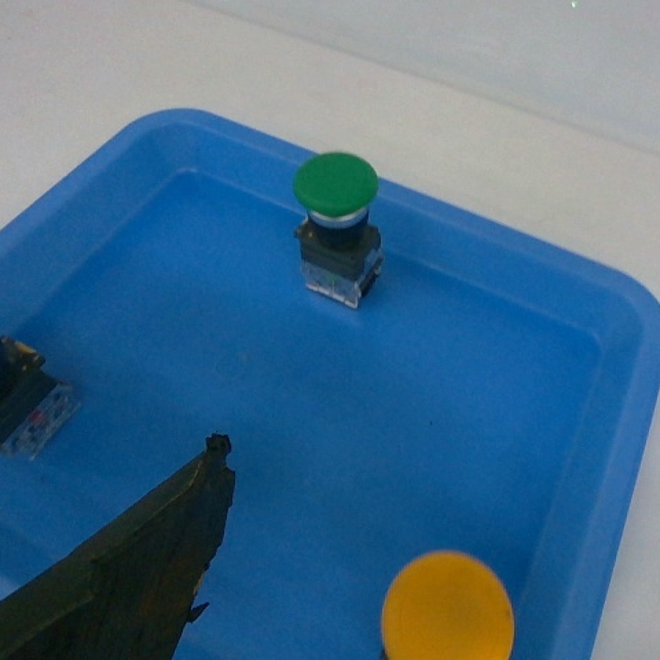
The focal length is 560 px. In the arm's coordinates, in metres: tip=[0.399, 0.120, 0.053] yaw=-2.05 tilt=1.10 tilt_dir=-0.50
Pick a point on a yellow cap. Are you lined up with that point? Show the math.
Yellow cap: at (448, 611)
Spot straight below the gripper: (426, 561)
Error right in the picture: about 0.006 m
Error up in the picture: about -0.014 m
Picture right, in the arm's axes = (cos(yaw), sin(yaw)) = (cos(-2.05), sin(-2.05)) = (-0.461, -0.887)
Picture up, in the arm's axes = (-sin(yaw), cos(yaw)) = (0.887, -0.461)
Move = error right * picture right + error up * picture up = 0.006 * (-0.461, -0.887) + (-0.014) * (0.887, -0.461) = (-0.015, 0.001) m
New position = tip + move = (0.399, 0.120) + (-0.015, 0.001) = (0.384, 0.121) m
Distance to move = sqrt((-0.015)^2 + 0.001^2) = 0.015 m
Lined up (within 0.02 m)? 0.015 < 0.02, so yes
